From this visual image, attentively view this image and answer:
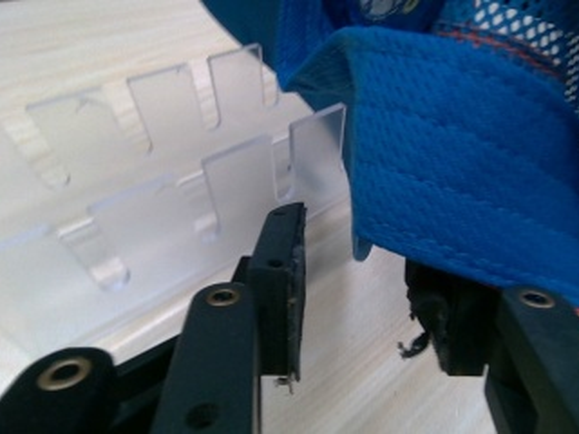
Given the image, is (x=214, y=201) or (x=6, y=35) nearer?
(x=214, y=201)

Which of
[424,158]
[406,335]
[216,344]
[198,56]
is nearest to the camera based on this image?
[216,344]

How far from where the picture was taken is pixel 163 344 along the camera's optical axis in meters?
0.07

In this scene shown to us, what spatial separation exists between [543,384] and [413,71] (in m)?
0.07

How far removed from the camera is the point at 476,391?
15.5 cm

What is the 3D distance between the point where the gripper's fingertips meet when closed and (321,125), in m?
0.07

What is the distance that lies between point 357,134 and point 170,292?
0.13 metres

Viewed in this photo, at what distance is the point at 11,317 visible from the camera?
133 mm

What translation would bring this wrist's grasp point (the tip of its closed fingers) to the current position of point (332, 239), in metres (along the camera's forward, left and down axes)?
(0.094, -0.003, 0.004)

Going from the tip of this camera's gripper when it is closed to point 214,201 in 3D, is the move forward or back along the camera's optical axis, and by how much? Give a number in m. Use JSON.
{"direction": "forward", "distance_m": 0.047}

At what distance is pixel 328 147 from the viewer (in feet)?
0.60

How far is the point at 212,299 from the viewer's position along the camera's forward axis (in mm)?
75

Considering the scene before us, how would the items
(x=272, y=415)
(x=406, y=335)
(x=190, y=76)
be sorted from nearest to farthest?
1. (x=272, y=415)
2. (x=406, y=335)
3. (x=190, y=76)

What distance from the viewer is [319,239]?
0.21 m

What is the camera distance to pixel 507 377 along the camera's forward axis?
7.0 centimetres

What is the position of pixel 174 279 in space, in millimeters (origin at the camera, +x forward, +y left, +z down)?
(175, 49, 27)

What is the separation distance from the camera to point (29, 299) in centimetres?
13.3

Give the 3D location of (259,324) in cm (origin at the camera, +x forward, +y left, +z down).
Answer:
(8.1, 0.6, 2.2)

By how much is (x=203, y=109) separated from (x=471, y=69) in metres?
0.15

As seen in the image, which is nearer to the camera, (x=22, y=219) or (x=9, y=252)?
(x=9, y=252)

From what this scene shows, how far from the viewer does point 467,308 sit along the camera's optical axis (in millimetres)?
78

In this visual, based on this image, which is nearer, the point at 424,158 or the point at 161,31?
the point at 424,158

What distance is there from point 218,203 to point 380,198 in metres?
0.10

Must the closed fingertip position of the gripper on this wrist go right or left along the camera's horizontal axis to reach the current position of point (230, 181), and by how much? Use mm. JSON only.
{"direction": "left", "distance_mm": 42}

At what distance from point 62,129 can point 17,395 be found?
147 mm

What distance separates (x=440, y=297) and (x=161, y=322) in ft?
0.43

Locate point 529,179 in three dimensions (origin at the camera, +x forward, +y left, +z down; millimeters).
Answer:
(95, -61, -9)
